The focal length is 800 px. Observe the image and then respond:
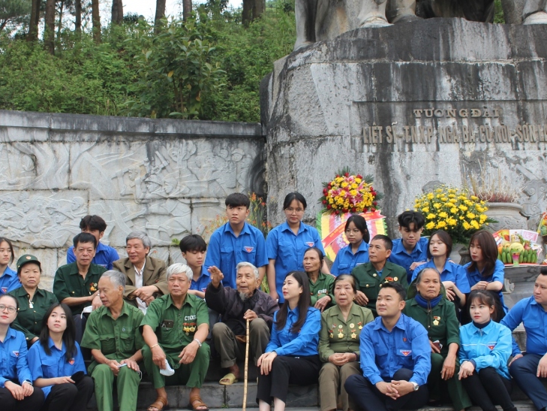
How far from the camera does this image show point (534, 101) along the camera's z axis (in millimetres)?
9170

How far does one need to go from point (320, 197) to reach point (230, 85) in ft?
21.4

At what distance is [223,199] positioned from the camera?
10.2 m

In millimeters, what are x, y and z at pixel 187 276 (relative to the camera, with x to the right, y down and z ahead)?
(-644, 531, 6027)

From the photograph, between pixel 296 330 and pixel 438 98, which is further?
pixel 438 98

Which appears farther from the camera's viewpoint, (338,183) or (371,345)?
(338,183)

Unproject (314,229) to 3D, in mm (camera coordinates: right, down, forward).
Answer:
(352, 209, 6983)

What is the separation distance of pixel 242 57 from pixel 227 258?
9.07 meters

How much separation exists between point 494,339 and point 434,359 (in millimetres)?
461

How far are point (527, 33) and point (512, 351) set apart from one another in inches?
186

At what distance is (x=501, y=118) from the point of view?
29.9ft

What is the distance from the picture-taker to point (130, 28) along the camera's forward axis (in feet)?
62.8

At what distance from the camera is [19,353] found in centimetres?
566

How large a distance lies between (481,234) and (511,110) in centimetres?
323

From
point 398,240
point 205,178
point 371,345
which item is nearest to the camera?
point 371,345

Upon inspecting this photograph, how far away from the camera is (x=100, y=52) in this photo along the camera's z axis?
636 inches

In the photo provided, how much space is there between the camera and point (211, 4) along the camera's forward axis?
27.2m

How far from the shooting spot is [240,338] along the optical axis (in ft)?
20.1

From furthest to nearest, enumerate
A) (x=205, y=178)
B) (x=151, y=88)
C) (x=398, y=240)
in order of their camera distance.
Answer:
(x=151, y=88) > (x=205, y=178) > (x=398, y=240)

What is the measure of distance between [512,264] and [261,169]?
3949 mm

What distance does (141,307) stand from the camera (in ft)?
21.3

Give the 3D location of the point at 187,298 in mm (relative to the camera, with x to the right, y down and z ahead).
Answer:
(-648, 705, 6069)
